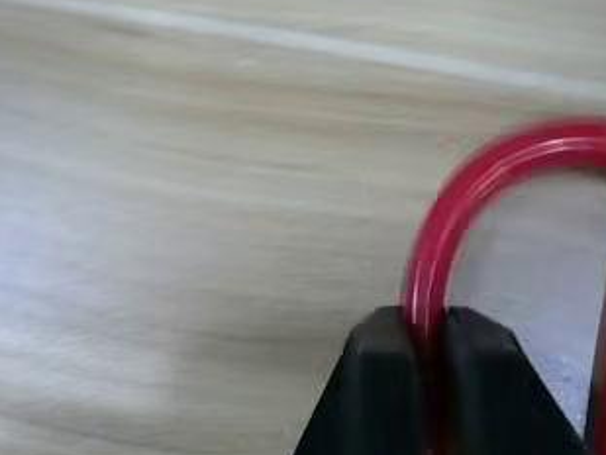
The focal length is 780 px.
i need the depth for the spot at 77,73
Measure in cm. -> ~14.5 centimeters
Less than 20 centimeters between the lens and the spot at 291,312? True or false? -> True
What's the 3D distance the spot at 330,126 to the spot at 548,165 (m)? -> ~0.037 meters
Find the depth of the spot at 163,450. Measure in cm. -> ~12.5 centimeters
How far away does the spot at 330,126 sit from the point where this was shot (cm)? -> ~13.4 centimeters
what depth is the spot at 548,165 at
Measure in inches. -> ~4.9 inches
